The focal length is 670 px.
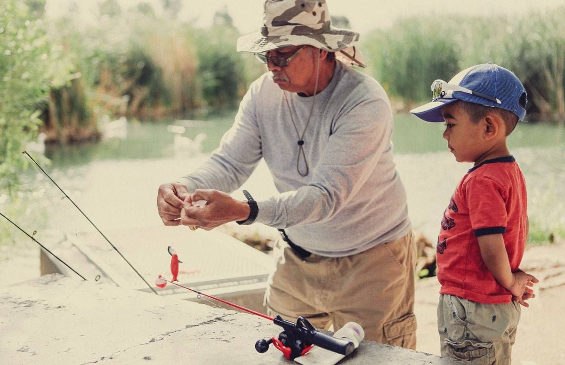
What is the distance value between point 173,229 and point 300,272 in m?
1.88

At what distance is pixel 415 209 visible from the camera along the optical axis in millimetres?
6934

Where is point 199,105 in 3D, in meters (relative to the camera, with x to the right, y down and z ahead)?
(-1.65, -1.53, 13.26)

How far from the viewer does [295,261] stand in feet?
8.11

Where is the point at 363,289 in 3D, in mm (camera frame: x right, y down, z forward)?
(284, 379, 2355)

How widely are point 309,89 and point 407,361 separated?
1036mm

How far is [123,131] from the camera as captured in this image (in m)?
10.7

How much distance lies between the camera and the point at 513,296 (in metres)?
1.87

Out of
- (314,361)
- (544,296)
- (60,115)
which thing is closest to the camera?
(314,361)

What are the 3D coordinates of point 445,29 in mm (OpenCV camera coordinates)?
(2482, -2331, 10211)

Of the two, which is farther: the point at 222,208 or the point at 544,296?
the point at 544,296

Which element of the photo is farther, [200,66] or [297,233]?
[200,66]

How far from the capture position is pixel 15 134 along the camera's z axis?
19.0ft

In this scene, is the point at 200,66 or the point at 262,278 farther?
the point at 200,66

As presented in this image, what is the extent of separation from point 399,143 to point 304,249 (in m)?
7.33

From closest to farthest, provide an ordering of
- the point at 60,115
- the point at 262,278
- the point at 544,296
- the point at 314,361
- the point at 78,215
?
the point at 314,361
the point at 262,278
the point at 544,296
the point at 78,215
the point at 60,115

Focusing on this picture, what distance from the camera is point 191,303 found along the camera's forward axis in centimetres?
215

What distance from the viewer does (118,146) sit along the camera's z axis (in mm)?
10008

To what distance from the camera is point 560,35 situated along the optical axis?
887 centimetres

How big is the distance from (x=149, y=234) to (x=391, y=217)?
2.27 m

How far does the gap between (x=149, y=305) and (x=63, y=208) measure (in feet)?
16.8

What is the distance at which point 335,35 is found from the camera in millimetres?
2273

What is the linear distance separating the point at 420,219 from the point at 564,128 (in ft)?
12.2
